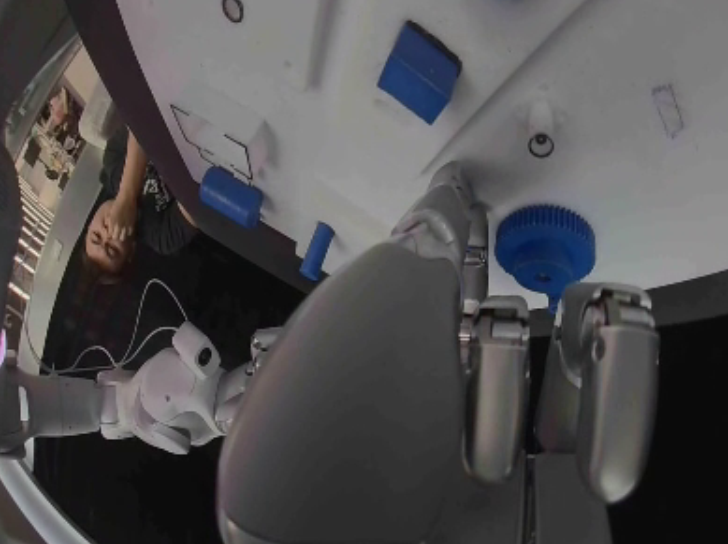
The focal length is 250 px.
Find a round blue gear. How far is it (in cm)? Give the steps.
Position in the image: (539, 249)
Opposite edges: (516, 279), (575, 213)
Size in pixels = sqrt((575 - 516)^2 + (279 - 213)^2) = 89 px
Actual size: about 4.5 cm
Depth = focal length * actual size / size in pixels = 250 * 4.5 / 89 = 12.6 cm
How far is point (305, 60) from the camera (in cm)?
8.8
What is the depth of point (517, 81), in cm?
7.4
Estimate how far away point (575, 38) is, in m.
0.052
